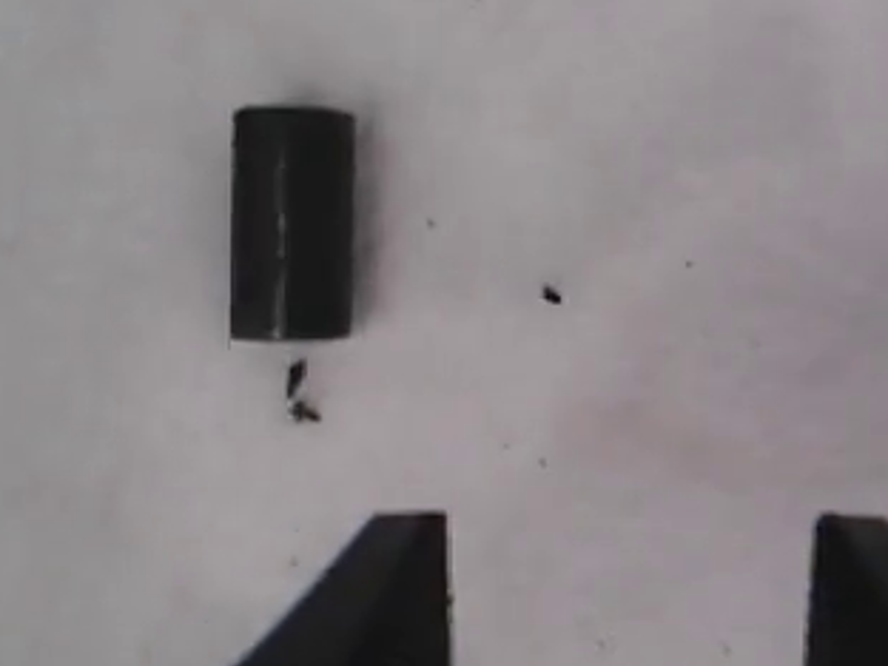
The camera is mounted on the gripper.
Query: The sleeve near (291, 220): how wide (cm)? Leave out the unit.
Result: 2.0
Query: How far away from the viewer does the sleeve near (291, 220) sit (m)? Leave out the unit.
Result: 0.226
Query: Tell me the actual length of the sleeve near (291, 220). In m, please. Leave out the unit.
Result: 0.038
